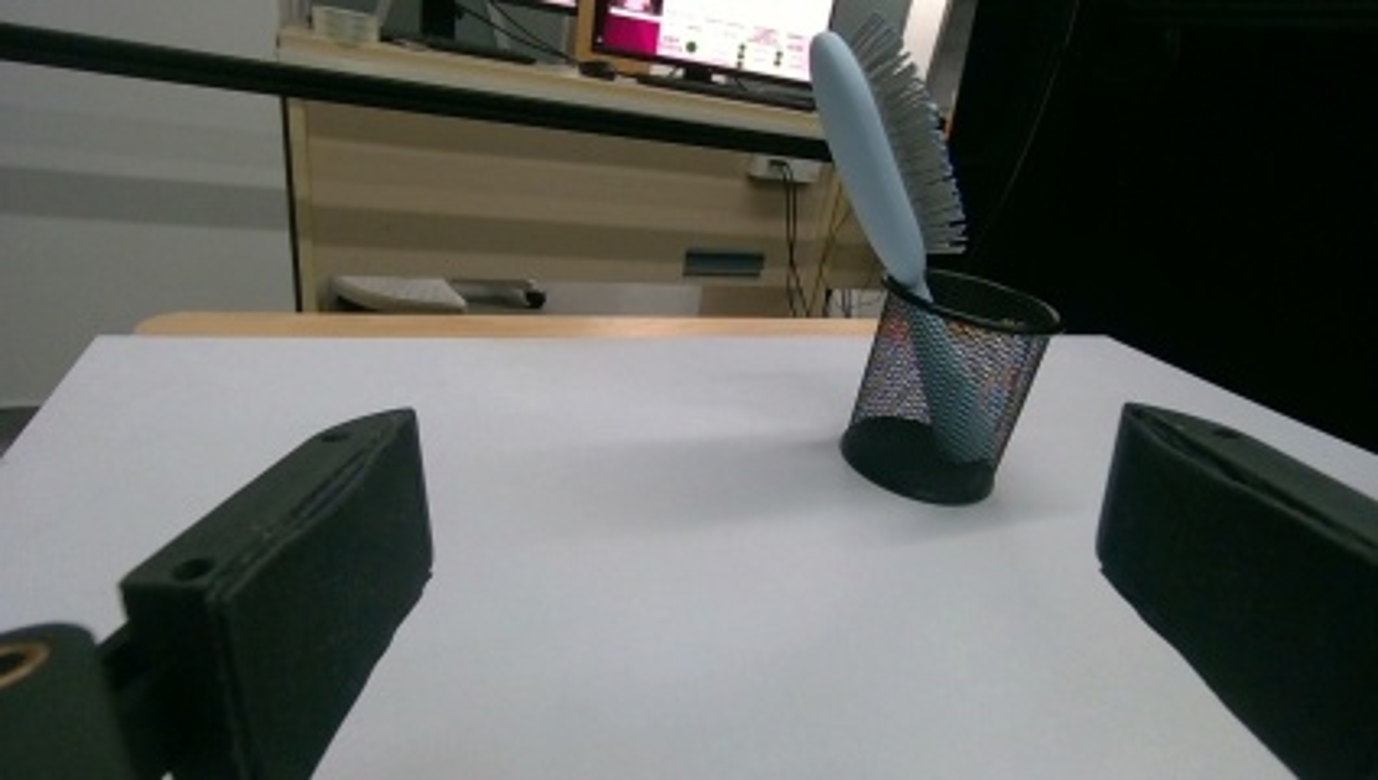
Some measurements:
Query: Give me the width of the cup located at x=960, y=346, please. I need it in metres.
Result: 0.076m.
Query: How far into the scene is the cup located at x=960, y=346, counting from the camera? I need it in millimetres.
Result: 319mm.
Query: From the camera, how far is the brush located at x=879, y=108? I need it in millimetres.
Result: 291mm.
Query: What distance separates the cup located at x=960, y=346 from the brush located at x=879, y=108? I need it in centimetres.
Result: 11.0cm.
